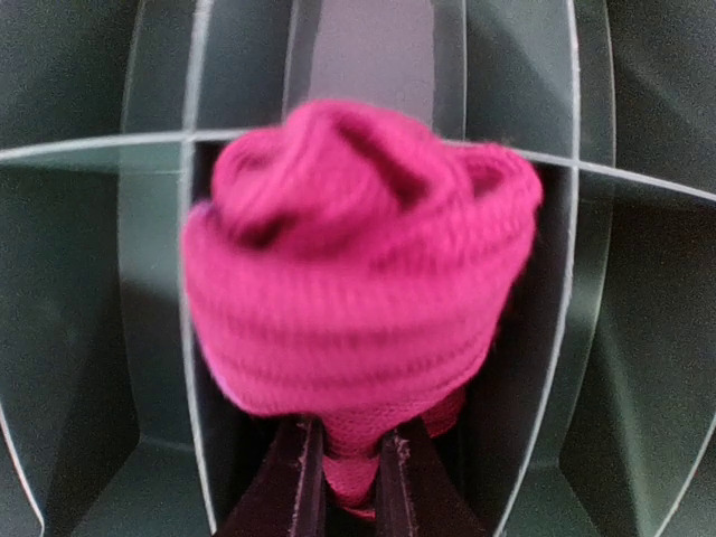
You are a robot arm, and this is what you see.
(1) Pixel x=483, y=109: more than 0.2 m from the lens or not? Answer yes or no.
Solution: no
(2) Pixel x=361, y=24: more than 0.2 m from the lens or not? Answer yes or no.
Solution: no
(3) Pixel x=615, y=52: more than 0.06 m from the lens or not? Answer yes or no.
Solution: yes
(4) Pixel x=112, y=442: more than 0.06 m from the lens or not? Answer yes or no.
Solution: yes
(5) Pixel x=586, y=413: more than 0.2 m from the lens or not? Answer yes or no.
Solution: no
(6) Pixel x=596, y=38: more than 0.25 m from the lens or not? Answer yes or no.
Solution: no
